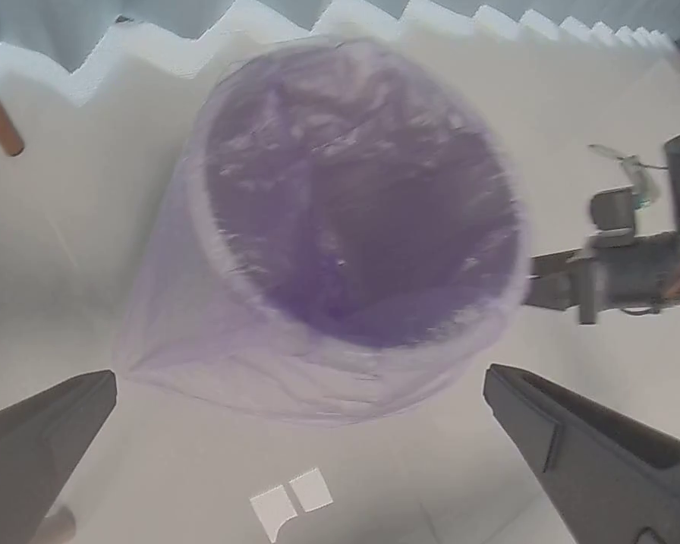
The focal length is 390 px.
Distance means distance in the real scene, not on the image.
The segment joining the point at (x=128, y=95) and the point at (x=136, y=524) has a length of 52 centimeters.
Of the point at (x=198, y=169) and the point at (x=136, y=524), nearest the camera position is the point at (x=198, y=169).
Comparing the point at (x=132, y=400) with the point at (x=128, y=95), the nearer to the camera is the point at (x=132, y=400).
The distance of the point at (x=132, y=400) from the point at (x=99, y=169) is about 28 centimeters.
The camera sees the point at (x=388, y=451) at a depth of 41 centimeters.
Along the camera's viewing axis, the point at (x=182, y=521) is 33 centimeters out.
